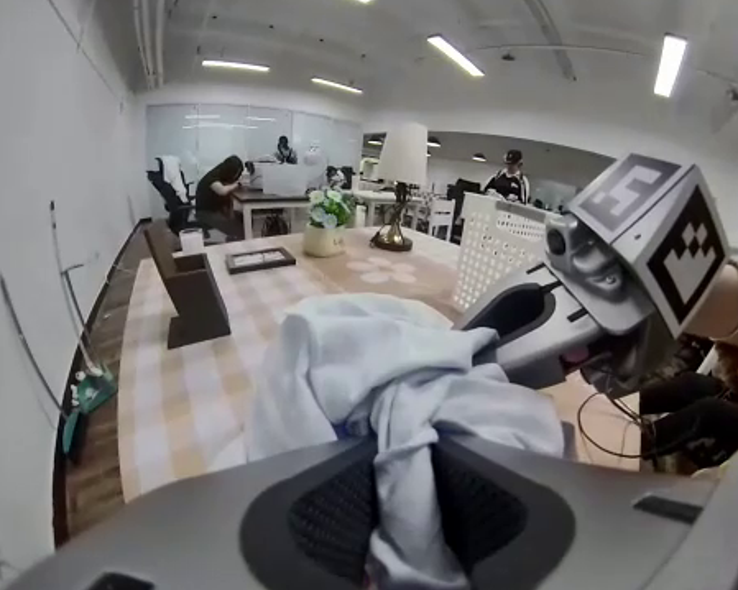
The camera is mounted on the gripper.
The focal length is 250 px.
- Q: distance between the surface at 485,295 and the cloth @ 380,377?
- Around 0.127 metres, point to point.
- Distance of the surface at 303,97 from the lens?
- The camera is 4.780 metres from the surface at 303,97.
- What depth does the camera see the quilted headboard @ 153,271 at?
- This photo doesn't show any quilted headboard.
